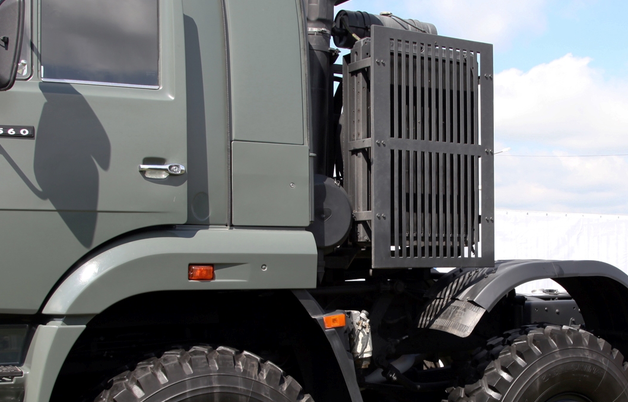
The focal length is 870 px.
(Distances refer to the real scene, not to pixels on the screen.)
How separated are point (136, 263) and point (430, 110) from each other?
5.69ft

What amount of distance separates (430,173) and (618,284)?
135 cm

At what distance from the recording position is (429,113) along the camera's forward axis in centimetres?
444

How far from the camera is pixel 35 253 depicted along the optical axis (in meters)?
3.51

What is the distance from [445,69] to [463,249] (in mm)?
937

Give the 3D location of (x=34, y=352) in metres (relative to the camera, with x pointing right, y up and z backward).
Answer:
(-1.07, -0.59, -3.47)

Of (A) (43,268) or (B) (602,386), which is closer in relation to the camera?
(A) (43,268)

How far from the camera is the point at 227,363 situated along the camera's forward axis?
362cm

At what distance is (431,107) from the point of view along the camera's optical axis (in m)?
4.45

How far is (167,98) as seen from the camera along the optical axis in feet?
12.2

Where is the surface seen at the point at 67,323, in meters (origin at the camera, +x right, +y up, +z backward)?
(-0.95, -0.48, -3.47)

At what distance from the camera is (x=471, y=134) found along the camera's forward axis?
15.0ft

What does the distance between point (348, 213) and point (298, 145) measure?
48 centimetres

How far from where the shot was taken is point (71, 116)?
3582 millimetres

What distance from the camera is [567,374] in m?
4.33

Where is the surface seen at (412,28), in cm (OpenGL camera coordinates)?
(56, 96, -493)

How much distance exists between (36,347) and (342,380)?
1.35 metres

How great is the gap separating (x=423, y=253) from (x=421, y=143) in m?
0.55

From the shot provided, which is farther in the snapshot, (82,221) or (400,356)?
(400,356)

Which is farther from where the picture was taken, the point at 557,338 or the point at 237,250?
the point at 557,338

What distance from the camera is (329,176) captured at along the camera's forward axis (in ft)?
15.1
